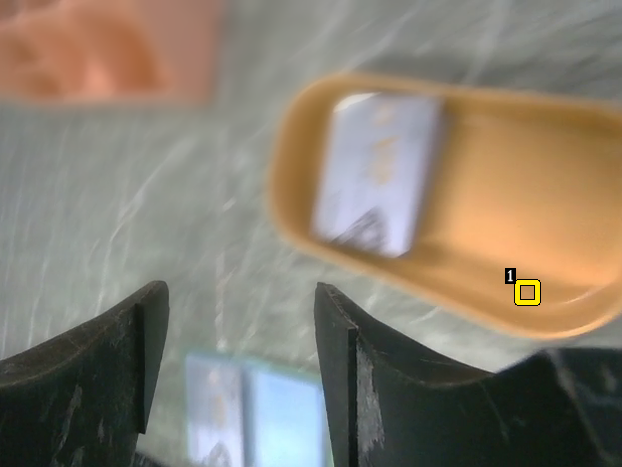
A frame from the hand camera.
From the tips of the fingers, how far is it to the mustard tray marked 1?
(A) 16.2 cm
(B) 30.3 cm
A
